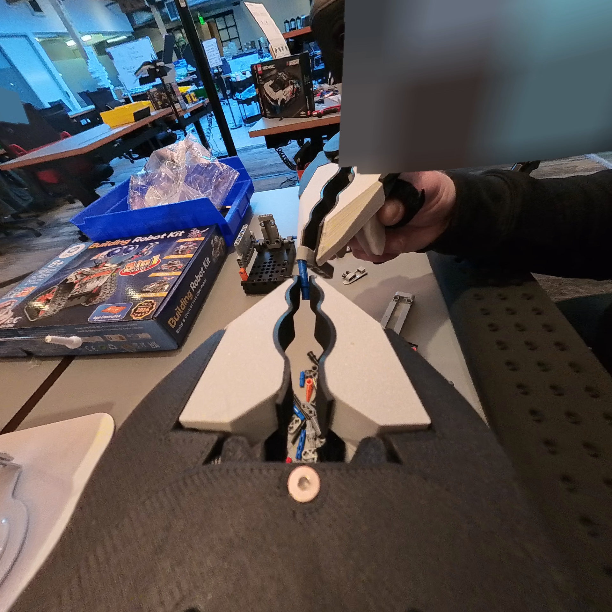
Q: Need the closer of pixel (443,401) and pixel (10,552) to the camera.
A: Pixel (443,401)
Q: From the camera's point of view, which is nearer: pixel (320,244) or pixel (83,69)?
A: Pixel (320,244)
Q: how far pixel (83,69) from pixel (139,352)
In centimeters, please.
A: 775.3 centimetres
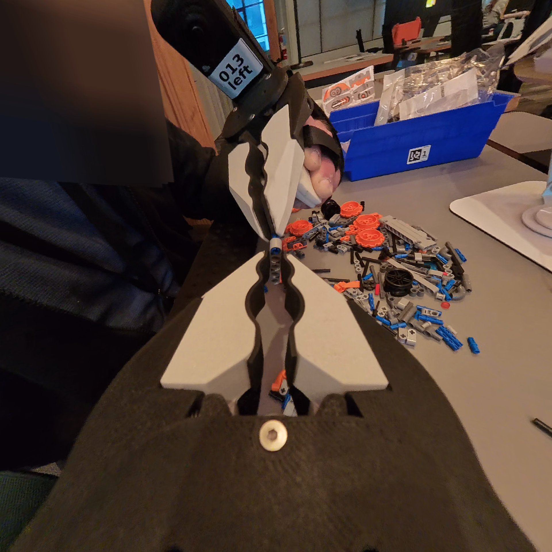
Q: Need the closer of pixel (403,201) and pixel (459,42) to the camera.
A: Pixel (403,201)
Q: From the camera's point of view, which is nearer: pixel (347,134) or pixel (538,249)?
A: Pixel (538,249)
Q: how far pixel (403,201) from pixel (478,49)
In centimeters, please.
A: 35.5 centimetres
